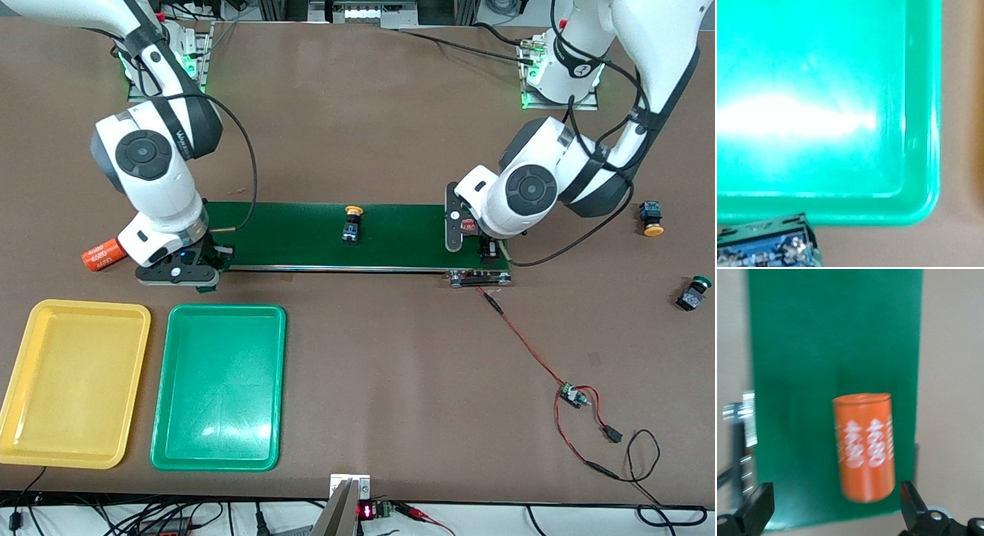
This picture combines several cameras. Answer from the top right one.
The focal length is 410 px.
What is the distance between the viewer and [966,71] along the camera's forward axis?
0.348 meters

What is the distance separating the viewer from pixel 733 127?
311 mm

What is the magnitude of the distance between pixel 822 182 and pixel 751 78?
3.88 inches

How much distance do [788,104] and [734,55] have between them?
5.7cm

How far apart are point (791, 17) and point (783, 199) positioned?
144 millimetres

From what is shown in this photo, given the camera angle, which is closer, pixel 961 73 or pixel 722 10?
pixel 722 10

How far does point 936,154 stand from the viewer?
313 millimetres

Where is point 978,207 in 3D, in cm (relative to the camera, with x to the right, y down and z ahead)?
(10.3, 6.1, 33.9)

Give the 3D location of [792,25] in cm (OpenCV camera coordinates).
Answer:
(-4.7, -8.5, 32.7)

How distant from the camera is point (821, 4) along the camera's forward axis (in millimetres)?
333

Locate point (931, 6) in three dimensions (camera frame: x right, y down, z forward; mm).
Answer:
(60, -95, 324)

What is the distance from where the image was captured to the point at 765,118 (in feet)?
1.038

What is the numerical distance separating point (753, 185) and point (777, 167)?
0.077ft

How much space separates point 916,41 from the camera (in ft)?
1.090

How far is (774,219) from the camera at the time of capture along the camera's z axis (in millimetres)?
148

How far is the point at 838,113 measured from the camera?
0.327m

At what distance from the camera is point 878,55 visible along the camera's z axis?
0.336 meters

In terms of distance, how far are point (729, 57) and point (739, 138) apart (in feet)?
0.211

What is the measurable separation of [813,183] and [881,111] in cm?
7.9
